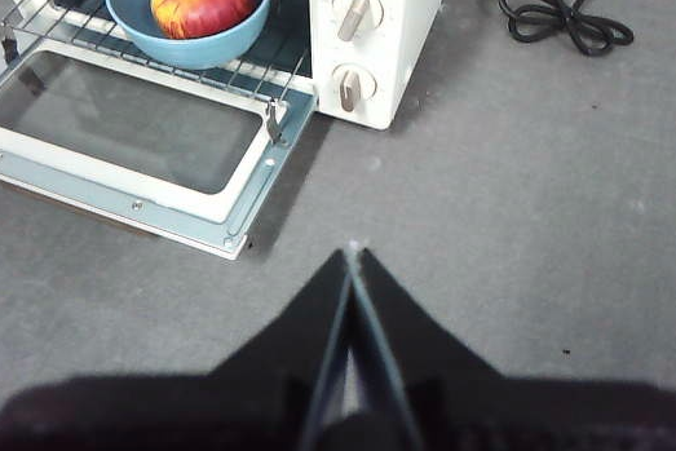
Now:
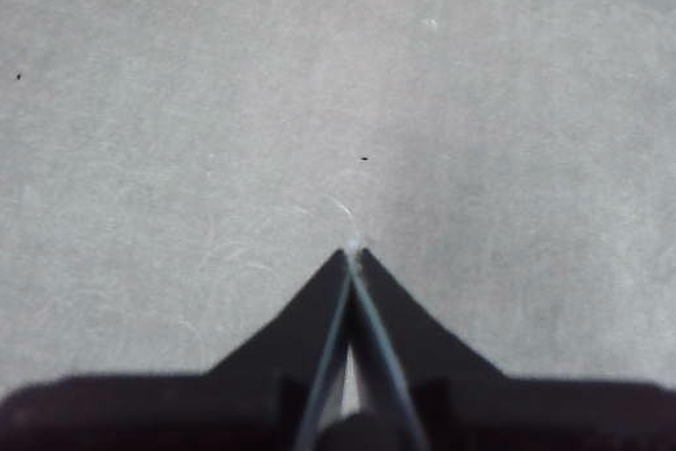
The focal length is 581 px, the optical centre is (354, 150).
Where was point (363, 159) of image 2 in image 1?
[565, 352]
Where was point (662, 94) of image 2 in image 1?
out of view
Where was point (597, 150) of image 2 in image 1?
out of view
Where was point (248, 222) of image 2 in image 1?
hidden
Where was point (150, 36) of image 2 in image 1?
[360, 212]
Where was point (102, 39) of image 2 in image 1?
[320, 213]
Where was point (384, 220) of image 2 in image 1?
hidden
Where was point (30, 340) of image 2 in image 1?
out of view
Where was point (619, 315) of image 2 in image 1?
out of view
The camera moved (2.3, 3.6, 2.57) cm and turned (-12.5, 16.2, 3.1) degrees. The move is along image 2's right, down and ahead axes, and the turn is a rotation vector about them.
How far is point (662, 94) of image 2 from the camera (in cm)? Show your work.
In image 1: out of view, so can't triangulate
Depth ≈ 55.3 cm
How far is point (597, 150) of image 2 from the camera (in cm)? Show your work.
In image 1: out of view, so can't triangulate
Depth ≈ 50.6 cm
